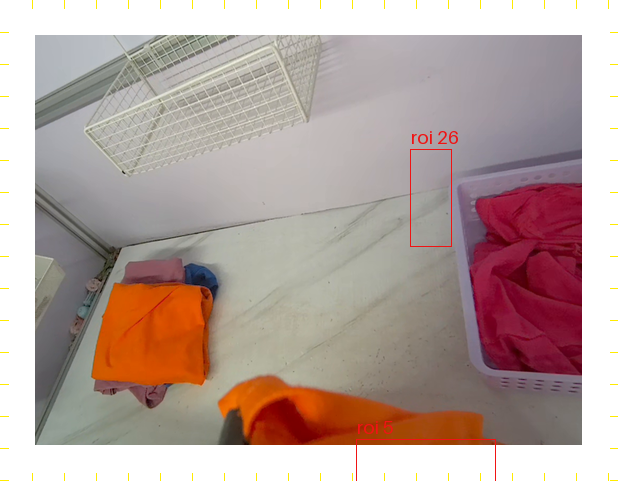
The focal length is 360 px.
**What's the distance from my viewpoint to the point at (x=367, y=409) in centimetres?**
9.4

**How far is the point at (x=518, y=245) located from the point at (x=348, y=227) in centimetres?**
26.1

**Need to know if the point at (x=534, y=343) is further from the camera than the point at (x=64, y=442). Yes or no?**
no

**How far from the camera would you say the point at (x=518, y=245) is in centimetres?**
50.0

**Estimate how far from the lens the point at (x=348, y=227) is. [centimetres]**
67.7

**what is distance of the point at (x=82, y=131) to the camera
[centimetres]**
61.2

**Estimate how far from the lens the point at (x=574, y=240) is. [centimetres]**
49.9

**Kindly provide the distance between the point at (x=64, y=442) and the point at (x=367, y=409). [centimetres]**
79.2

